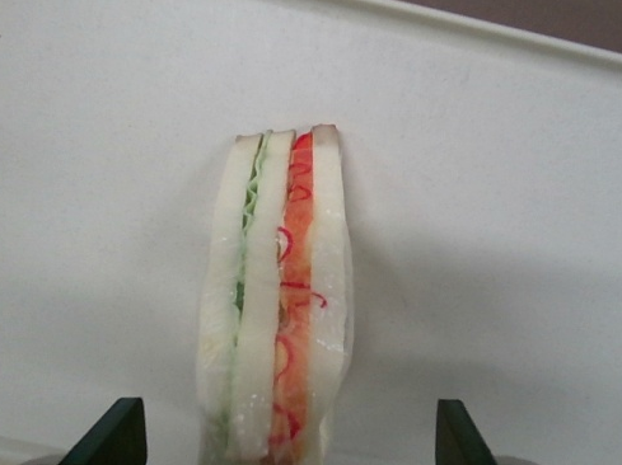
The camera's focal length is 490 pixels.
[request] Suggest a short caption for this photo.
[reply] Wrapped sandwich in a pale tray
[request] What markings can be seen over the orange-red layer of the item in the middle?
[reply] It has thin, curly pinkish-red lines over it.
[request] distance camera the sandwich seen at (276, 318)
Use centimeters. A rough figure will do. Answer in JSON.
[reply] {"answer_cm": 16}
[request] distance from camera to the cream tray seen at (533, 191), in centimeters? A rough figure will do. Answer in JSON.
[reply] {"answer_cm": 22}
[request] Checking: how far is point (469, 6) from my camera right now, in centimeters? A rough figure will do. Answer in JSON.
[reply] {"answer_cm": 21}
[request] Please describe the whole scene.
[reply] A sandwich in clear wrapping, with white bread and layers of green and orange-red filling, sits on a pale, off-white surface with a raised edge. Two dark gripper fingers show at the bottom of the view, one on each side of the sandwich. A brownish area is visible beyond the edge in the top right corner.
